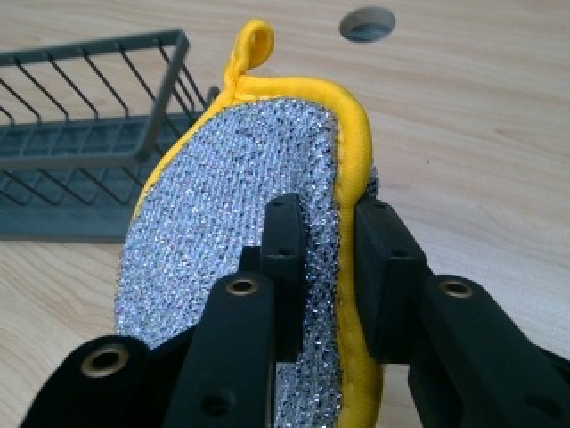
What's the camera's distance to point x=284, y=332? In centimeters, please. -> 7.8 cm
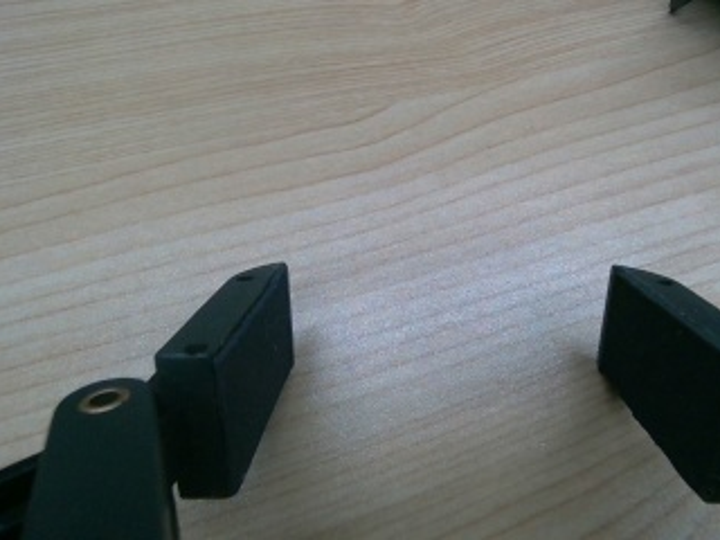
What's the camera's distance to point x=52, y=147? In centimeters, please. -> 14.7 cm
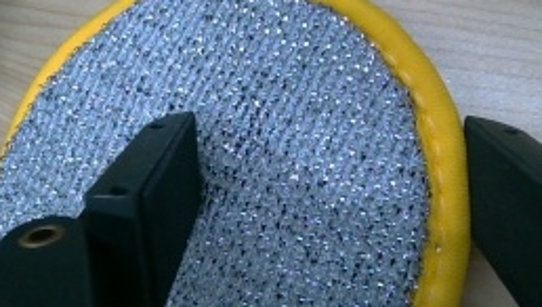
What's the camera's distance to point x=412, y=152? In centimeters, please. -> 8.4 cm
